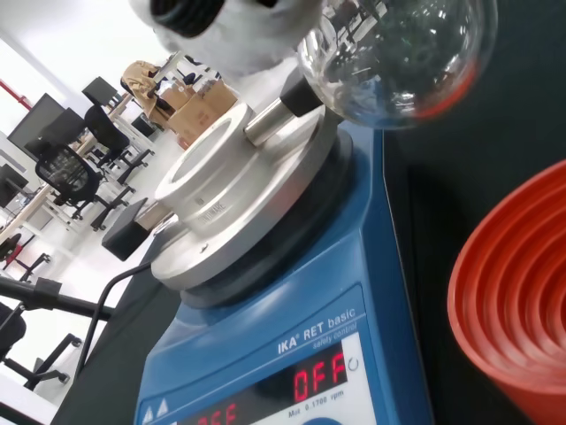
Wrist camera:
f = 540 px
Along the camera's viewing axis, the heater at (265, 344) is 0.8 feet out.
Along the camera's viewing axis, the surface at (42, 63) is 19.2 feet out.
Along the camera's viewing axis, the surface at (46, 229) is 18.6 feet out.
